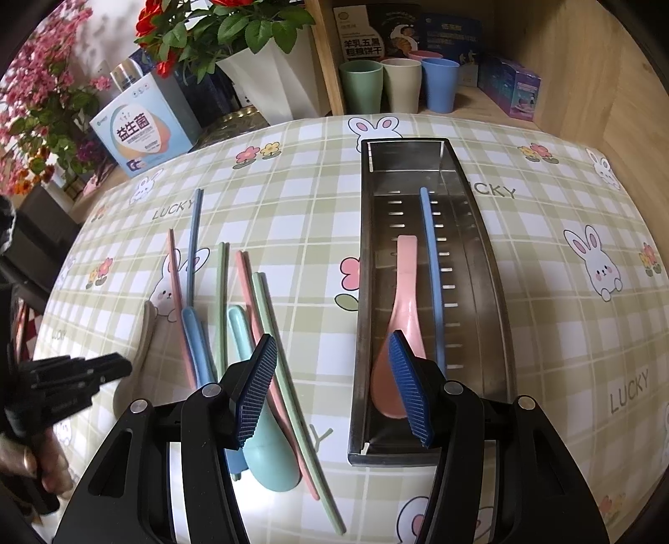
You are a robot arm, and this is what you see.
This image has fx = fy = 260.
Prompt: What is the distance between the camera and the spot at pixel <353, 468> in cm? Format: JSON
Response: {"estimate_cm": 14.0}

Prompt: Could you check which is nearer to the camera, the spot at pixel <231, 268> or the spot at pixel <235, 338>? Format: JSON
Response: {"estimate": "spot at pixel <235, 338>"}

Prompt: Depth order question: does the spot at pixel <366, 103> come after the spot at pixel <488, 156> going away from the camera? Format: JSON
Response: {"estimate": true}

